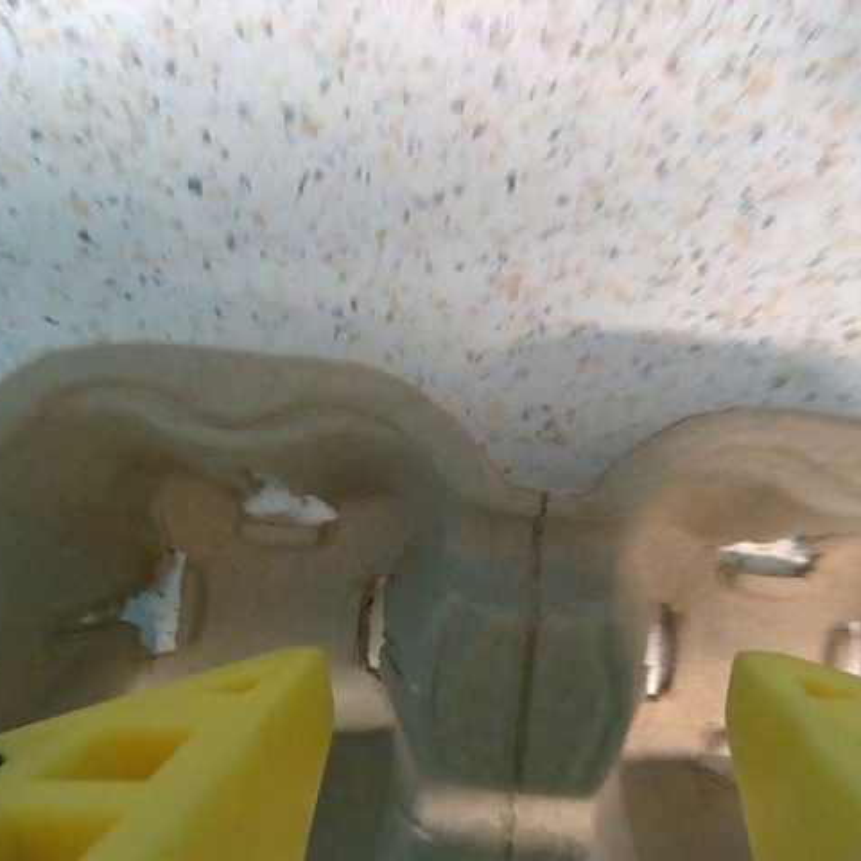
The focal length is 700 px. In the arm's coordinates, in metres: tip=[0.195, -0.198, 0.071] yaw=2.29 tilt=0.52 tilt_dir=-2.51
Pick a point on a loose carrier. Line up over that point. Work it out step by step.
Loose carrier: pixel (752, 485)
Where the gripper would land: (522, 646)
Gap right in the picture ≈ 0.040 m
Gap up in the picture ≈ 0.026 m
Picture right, in the arm's axes = (cos(yaw), sin(yaw)) = (cos(2.29), sin(2.29)) = (-0.659, 0.752)
Picture up, in the arm's axes = (-sin(yaw), cos(yaw)) = (-0.752, -0.659)
Move = gap right × picture right + gap up × picture up = 0.040 × (-0.659, 0.752) + 0.026 × (-0.752, -0.659) = (-0.046, 0.013) m
Target = tip + move = (0.195, -0.198) + (-0.046, 0.013) = (0.149, -0.185) m
Length of the move = √((-0.046)² + 0.013²) = 0.048 m
Lined up already (within 0.02 m)? 0.048 ≥ 0.02, so no
